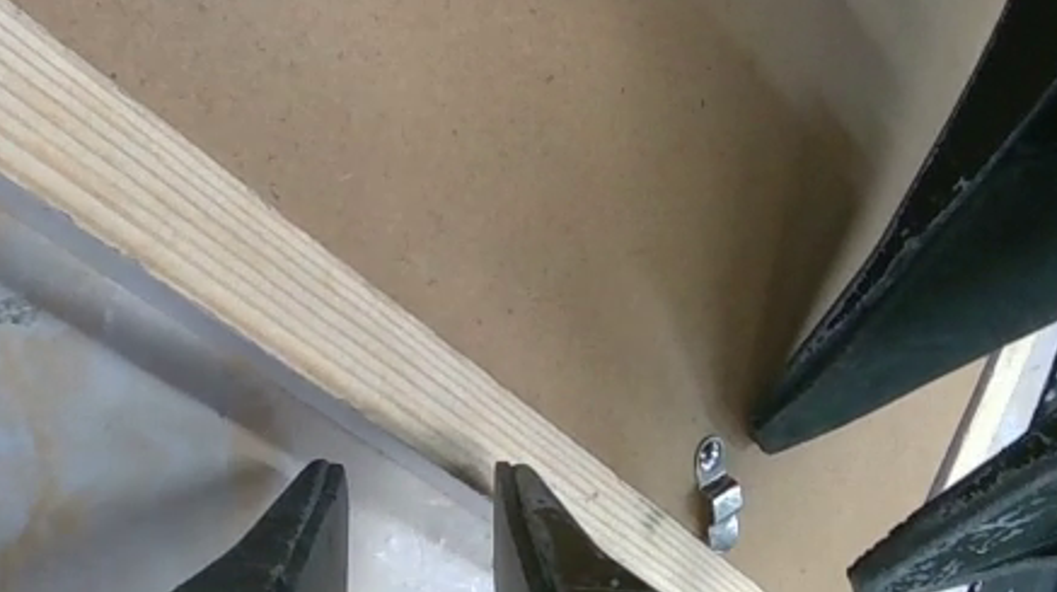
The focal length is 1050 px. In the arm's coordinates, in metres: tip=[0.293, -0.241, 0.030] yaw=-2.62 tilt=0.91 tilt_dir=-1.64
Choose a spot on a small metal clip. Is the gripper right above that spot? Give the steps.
Small metal clip: pixel (719, 486)
Where the gripper would land: (404, 485)
Offset right in the picture ≈ 0.073 m
Offset up in the picture ≈ -0.012 m
Picture right, in the arm's axes = (cos(yaw), sin(yaw)) = (cos(-2.62), sin(-2.62)) = (-0.867, -0.498)
Picture up, in the arm's axes = (-sin(yaw), cos(yaw)) = (0.498, -0.867)
Move = offset right * picture right + offset up * picture up = 0.073 * (-0.867, -0.498) + (-0.012) * (0.498, -0.867) = (-0.069, -0.026) m
Target = tip + move = (0.293, -0.241) + (-0.069, -0.026) = (0.224, -0.267) m
Length of the move = sqrt((-0.069)^2 + (-0.026)^2) = 0.074 m
Lined up (within 0.02 m)? 0.074 >= 0.02, so no
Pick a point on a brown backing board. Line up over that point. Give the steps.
Brown backing board: pixel (555, 18)
Where the gripper would land: (404, 485)
Offset right in the picture ≈ 0.027 m
Offset up in the picture ≈ 0.067 m
Picture right, in the arm's axes = (cos(yaw), sin(yaw)) = (cos(-2.62), sin(-2.62)) = (-0.867, -0.498)
Picture up, in the arm's axes = (-sin(yaw), cos(yaw)) = (0.498, -0.867)
Move = offset right * picture right + offset up * picture up = 0.027 * (-0.867, -0.498) + 0.067 * (0.498, -0.867) = (0.010, -0.072) m
Target = tip + move = (0.293, -0.241) + (0.010, -0.072) = (0.303, -0.313) m
Length of the move = sqrt(0.010^2 + (-0.072)^2) = 0.073 m
Already lined up (within 0.02 m)? 0.073 >= 0.02, so no
